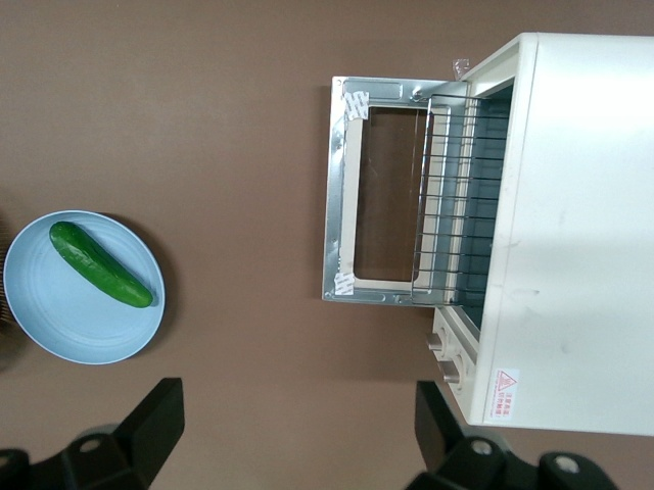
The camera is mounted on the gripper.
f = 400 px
Operator: Please estimate how far the boxy white toaster oven at (572, 235) lies ahead of the gripper tips along its pointing axis. [millimeters] Return JSON.
Robot: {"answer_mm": 192}
Operator: Sideways distance, fingertips to the boxy white toaster oven at (572, 235)? [millimeters] Return JSON. Count right as positive.
Robot: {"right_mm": 218}
Operator: Operator here: in the gripper camera, should I jog up or down to aim at the boxy white toaster oven at (572, 235)? Return JSON.
Robot: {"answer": "up"}
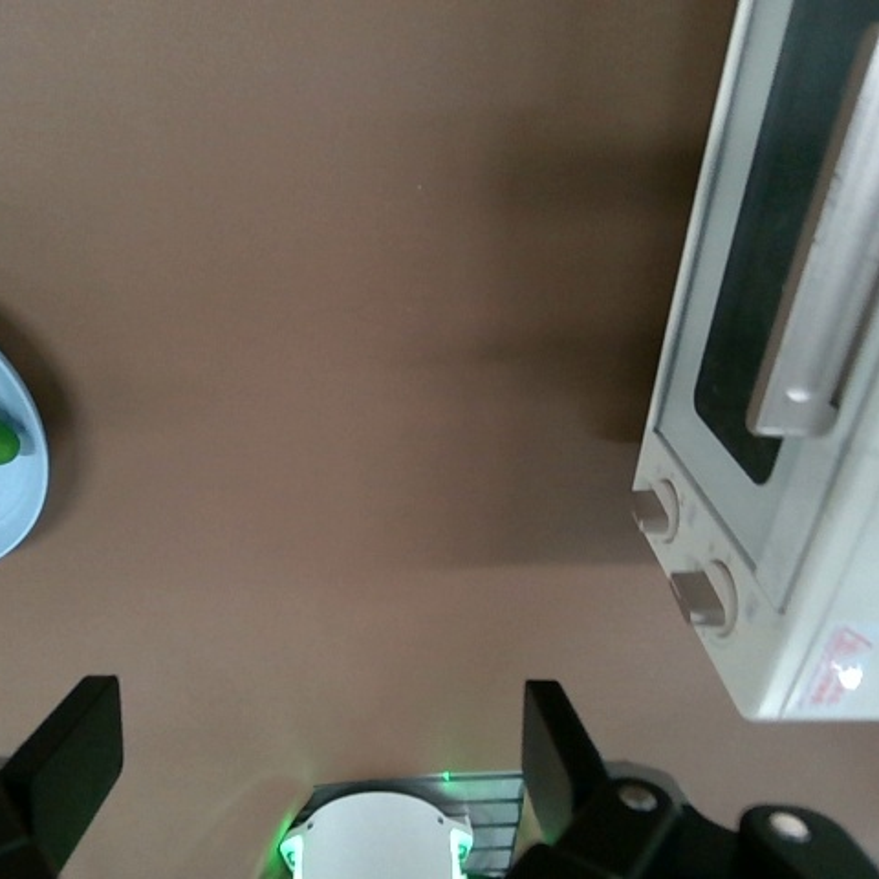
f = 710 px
Operator: Please estimate how far the knobs lies ahead of the gripper tips along its pointing axis. [millimeters] Return JSON.
Robot: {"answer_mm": 186}
Operator: Sideways distance, fingertips to the silver handle? [millimeters] Return JSON. Count right as positive.
Robot: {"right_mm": 161}
Operator: Operator here: in the gripper camera, should I jog up or down to aim at the silver handle? Return JSON.
Robot: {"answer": "up"}
